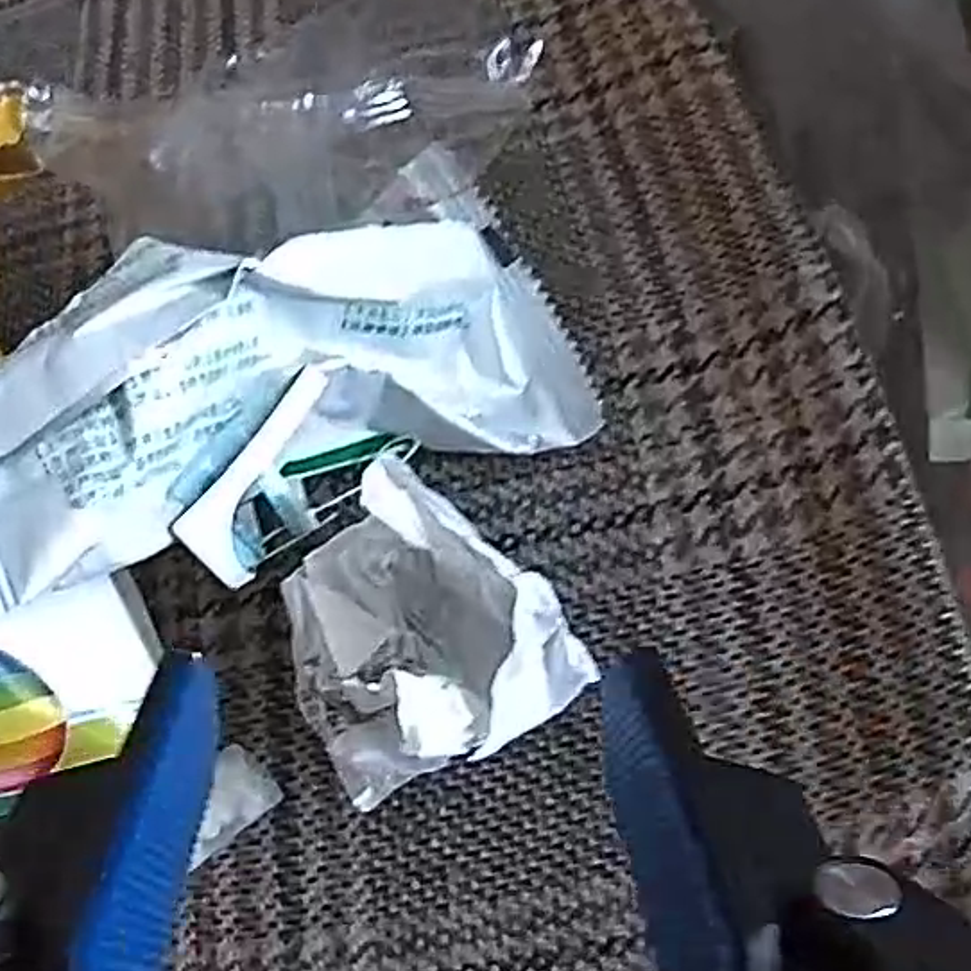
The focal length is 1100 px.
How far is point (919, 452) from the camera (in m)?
0.29
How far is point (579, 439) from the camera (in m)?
0.21
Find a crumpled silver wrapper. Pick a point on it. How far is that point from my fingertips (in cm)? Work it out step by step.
Where the fingertips would meet: at (407, 716), depth ~ 12.9 cm
Crumpled silver wrapper: at (430, 654), depth ~ 17.6 cm
Ahead = object depth - fingertip depth = 17.6 - 12.9 = 4.7 cm
Right of the fingertips ~ 0.4 cm
Down from the fingertips ~ 0.3 cm
Straight-line distance = sqrt(ahead**2 + right**2 + down**2) = sqrt(4.7**2 + 0.4**2 + 0.3**2) = 4.7 cm
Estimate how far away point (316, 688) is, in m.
0.18
